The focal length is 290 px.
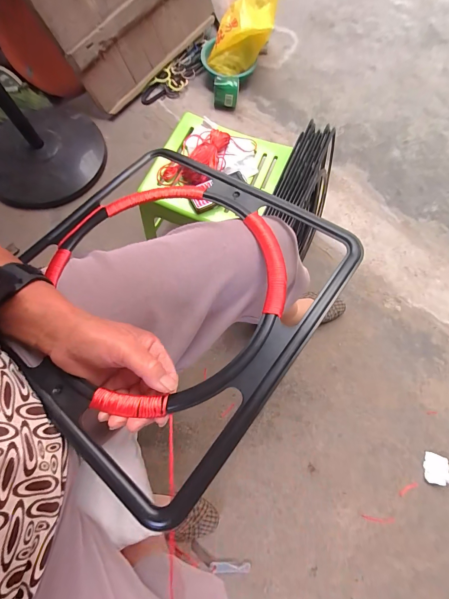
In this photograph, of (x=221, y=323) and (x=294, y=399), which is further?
(x=294, y=399)

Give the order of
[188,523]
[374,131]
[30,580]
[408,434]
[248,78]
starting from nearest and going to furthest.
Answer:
[30,580] → [188,523] → [408,434] → [374,131] → [248,78]

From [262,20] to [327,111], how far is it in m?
0.412

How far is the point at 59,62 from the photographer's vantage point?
921 mm

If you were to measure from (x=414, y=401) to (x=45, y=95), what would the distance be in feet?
5.049

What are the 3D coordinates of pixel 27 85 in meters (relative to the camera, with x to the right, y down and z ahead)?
(-0.685, -0.744, 0.999)

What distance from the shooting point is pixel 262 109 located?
1181 mm

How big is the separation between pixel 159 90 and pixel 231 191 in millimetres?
1082

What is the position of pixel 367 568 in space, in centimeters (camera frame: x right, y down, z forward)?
(31.5, 58.8, 64.8)

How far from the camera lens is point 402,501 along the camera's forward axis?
69.1 centimetres

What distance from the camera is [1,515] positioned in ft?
0.700

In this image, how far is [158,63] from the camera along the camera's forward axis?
1.117 m

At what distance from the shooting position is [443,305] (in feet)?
2.729

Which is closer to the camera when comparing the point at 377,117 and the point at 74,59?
the point at 74,59

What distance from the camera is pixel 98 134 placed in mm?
1027

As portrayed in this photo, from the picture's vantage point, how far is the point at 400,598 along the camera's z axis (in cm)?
63.5

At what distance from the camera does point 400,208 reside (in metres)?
0.950

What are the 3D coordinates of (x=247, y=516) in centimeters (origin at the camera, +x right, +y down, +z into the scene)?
(5.4, 49.9, 68.0)

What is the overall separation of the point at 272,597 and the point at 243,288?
0.730 meters

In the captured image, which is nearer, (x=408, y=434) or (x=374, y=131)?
(x=408, y=434)

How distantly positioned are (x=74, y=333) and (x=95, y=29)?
3.887ft

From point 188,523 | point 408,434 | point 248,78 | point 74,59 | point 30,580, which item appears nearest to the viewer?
point 30,580

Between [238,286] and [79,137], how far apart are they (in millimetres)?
1012
